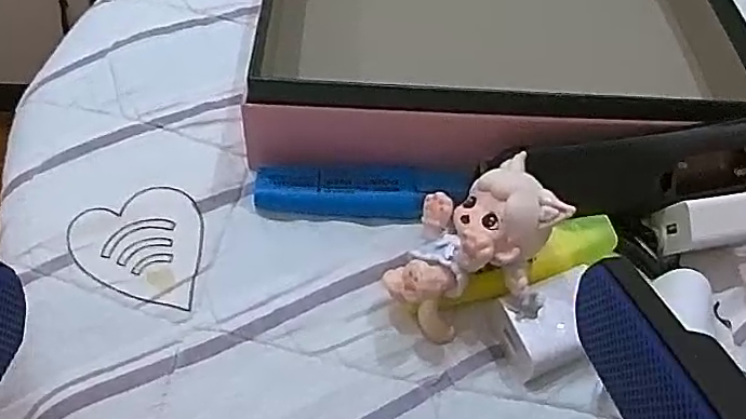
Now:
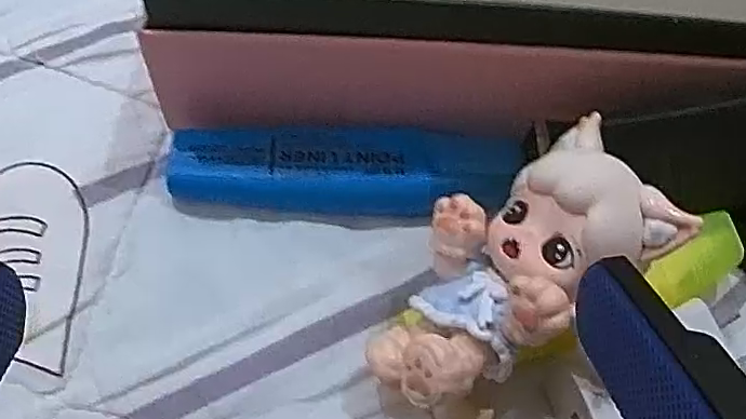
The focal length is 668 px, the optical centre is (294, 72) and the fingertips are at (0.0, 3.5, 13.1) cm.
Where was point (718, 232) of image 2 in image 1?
[601, 226]
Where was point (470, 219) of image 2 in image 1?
[444, 205]
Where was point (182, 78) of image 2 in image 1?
[265, 134]
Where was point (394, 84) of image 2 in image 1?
[395, 137]
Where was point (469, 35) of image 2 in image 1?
[448, 108]
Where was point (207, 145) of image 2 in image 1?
[279, 175]
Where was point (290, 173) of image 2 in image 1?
[330, 192]
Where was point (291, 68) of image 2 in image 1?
[333, 127]
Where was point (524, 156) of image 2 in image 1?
[476, 174]
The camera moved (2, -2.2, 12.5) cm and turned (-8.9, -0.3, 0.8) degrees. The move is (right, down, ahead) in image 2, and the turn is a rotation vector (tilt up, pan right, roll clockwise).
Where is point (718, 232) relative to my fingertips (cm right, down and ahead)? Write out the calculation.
Same point in image 1: (601, 226)
Lens distortion: too large to triangulate
Depth: about 16.2 cm
Right of the camera: about 12.4 cm
Down from the camera: about 4.7 cm
From the fingertips = (right, down, depth) - fingertips = (12.4, 4.7, 16.2) - (0.0, 3.5, 13.1) = (12.4, 1.2, 3.1) cm
Between the fingers? no
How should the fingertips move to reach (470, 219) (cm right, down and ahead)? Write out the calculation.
Same point in image 1: (444, 205)
Lens distortion: small
With the camera's turn undone = (444, 205) rotated by (8.9, 0.3, -0.8) degrees = (446, 98)
Parallax in y = 98 - 219 = -121 px
Pixels from centre = 98 - 72 = 26 px
Depth = (focal length * move down - pixels from centre * move ahead) / parallax = (668 * (-2.2) - 26 * 12.5) / (-121) = (-1469.6 - 325) / (-121) = -1794.6 / (-121) = 14.8 cm
Right of the camera: about 4.1 cm
Down from the camera: about 3.4 cm
From the fingertips = (right, down, depth) - fingertips = (4.1, 3.4, 14.8) - (0.0, 3.5, 13.1) = (4.1, -0.1, 1.7) cm
Between the fingers? no
